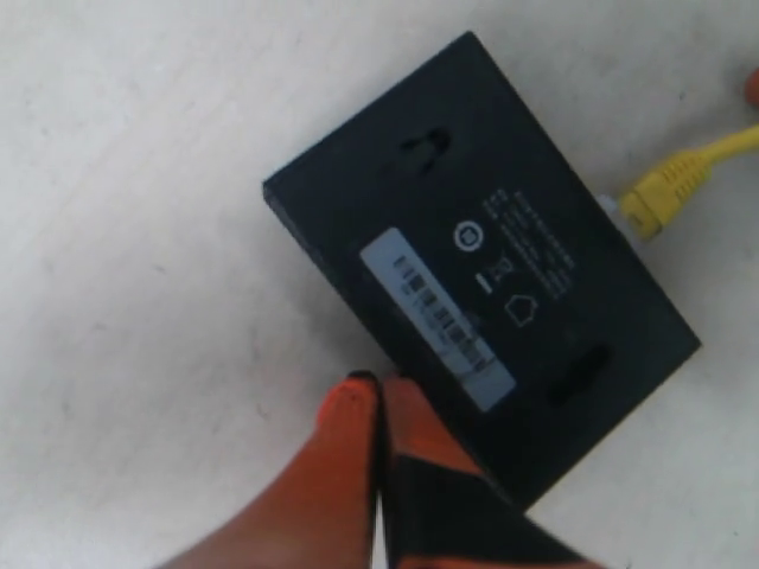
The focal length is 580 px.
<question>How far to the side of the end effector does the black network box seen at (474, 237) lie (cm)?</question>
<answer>right 1.7 cm</answer>
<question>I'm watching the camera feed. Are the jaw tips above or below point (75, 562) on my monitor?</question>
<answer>above</answer>
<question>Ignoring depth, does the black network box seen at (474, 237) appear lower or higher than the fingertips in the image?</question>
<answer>higher</answer>
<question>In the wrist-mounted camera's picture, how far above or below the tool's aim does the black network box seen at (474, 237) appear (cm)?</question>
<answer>up 3.7 cm</answer>
